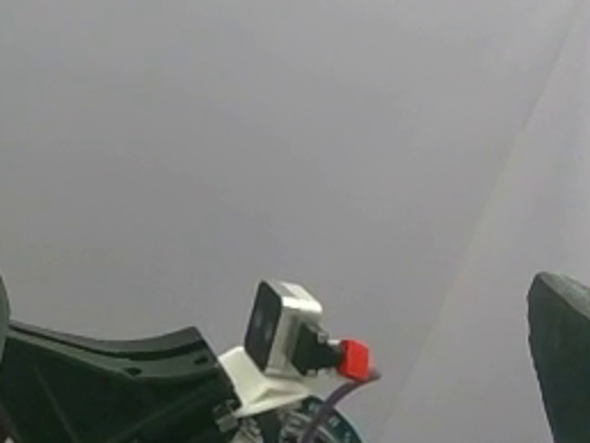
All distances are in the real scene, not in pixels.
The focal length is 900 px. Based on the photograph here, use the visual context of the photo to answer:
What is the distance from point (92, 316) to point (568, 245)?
0.537 m

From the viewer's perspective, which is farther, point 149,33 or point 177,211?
point 177,211

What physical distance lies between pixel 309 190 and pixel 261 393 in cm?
55.9

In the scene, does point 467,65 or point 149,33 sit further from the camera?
point 467,65

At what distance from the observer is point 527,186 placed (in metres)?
1.096

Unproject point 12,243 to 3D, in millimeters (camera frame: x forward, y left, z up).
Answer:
(822, 261, -20)

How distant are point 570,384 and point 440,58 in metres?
0.915

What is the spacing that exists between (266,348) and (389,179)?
620mm

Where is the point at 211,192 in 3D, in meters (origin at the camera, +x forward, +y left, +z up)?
(0.920, 0.086, 0.030)

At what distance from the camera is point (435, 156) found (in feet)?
3.501

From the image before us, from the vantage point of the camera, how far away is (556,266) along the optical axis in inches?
40.94

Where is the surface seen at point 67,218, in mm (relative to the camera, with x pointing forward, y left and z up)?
(844, 215, 4)

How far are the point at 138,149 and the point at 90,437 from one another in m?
0.479

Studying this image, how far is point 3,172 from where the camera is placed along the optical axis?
0.793 m

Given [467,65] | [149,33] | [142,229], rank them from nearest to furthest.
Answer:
[149,33] → [142,229] → [467,65]

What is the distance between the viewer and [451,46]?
3.341 feet

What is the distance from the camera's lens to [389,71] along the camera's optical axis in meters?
0.985

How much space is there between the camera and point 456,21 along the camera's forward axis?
1.006 metres

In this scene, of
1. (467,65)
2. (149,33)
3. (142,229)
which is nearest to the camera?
(149,33)

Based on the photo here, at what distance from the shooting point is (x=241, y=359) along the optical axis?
0.459 m

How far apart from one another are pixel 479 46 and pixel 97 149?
0.469 m

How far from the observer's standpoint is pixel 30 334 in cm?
41.8
